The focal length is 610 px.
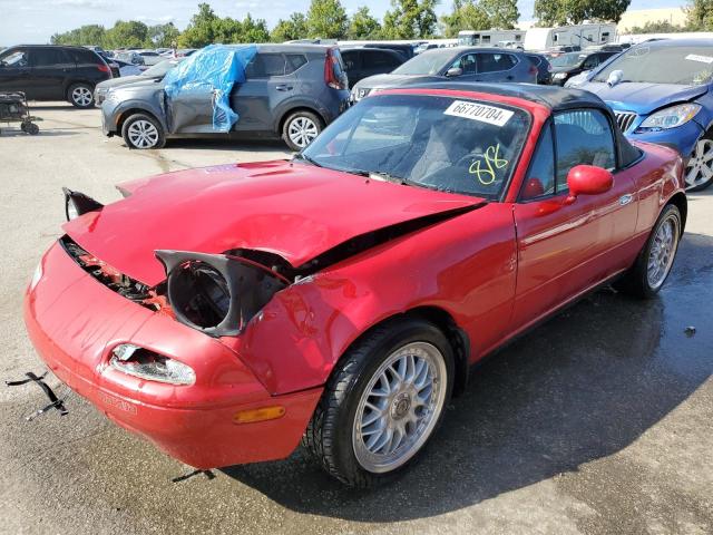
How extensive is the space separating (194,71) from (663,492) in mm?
9695

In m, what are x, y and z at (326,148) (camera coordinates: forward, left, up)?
(3.76, 0.18, 0.73)

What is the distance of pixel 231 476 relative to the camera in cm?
258

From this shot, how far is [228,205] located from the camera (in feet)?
9.21

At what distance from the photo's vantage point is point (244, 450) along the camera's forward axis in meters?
2.14

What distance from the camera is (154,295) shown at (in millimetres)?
2332

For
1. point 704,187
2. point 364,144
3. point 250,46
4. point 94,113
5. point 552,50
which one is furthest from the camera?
point 552,50

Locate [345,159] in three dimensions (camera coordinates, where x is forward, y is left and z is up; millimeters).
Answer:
(3539, 61, 620)

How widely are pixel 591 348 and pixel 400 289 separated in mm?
1974

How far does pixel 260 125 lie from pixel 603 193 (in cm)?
785

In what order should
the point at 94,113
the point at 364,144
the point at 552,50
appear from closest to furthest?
the point at 364,144, the point at 94,113, the point at 552,50

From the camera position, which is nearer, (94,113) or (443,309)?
(443,309)

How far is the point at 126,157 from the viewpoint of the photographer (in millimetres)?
9773

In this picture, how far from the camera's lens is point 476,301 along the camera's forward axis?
2.72m

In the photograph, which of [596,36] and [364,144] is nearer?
[364,144]

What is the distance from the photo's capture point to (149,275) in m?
2.34

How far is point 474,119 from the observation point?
10.9 ft

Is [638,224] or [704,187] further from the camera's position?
[704,187]

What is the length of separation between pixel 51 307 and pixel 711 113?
7.59 metres

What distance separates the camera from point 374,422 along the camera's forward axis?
249 centimetres

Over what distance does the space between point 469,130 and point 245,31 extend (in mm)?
55086

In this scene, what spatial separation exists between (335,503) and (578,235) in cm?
194

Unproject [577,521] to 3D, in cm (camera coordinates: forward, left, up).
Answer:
(238, -86, -98)
